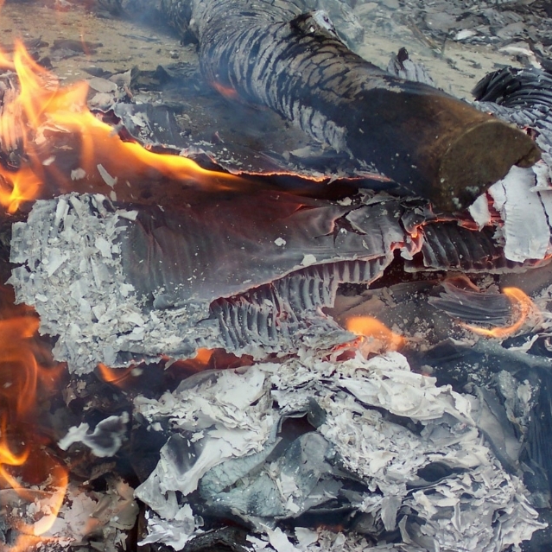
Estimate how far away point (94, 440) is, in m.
0.843
